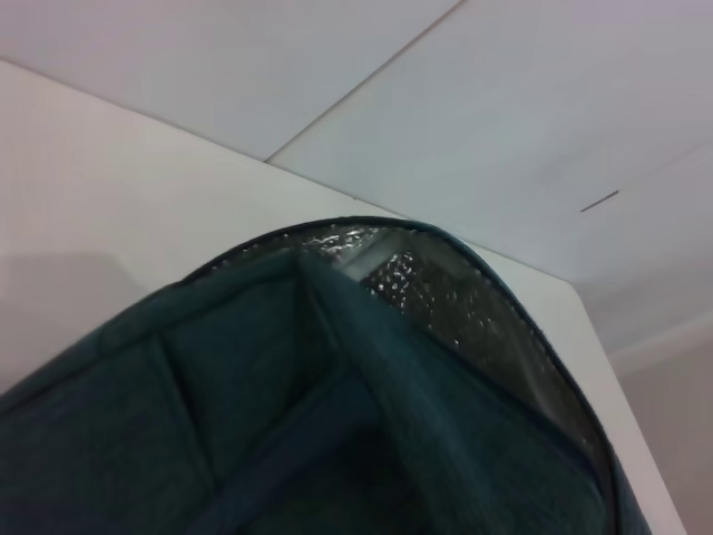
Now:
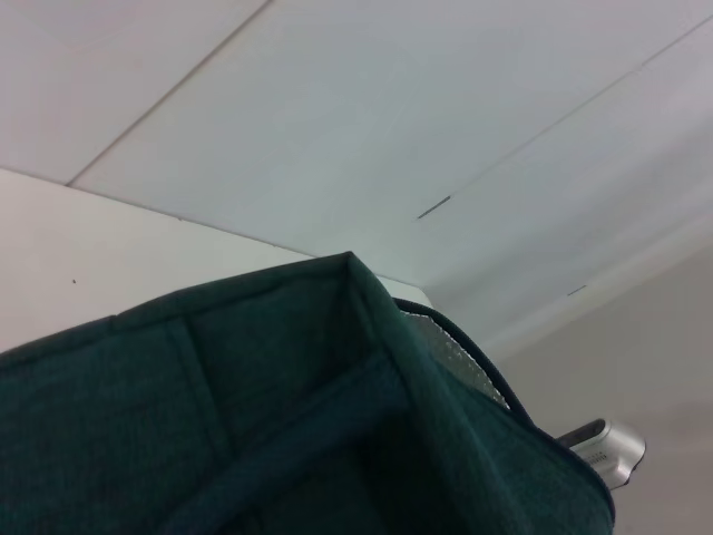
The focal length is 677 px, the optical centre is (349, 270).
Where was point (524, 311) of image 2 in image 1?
[679, 317]
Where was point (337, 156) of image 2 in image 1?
[509, 145]
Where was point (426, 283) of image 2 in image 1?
[579, 279]
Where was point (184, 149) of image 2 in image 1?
[367, 133]
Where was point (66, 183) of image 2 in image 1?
[264, 160]
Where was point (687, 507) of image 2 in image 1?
out of view
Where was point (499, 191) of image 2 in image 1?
[672, 188]
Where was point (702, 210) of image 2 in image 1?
out of view
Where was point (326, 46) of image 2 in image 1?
[517, 36]
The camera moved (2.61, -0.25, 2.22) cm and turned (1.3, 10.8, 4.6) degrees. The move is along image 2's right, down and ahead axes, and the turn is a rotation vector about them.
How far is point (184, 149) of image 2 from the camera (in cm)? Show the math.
Match in image 1: (367, 133)
Lens distortion: small
Without the rotation = (367, 133) rotated by (-1.3, -10.8, -4.6) degrees = (228, 151)
Disparity in x = 228 − 184 = 44 px
Pixels from centre = 228 − 349 = -121 px
Depth = (focal length × move right − pixels from centre × move ahead) ÷ disparity = (677 × 2.61 − (-121) × 2.22) ÷ 44 = (1766.97 − (-268.62)) ÷ 44 = 2035.59 ÷ 44 = 46.3 cm
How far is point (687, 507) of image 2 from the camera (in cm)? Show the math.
Match in image 1: out of view, so can't triangulate
Estimated depth ≈ 147.5 cm
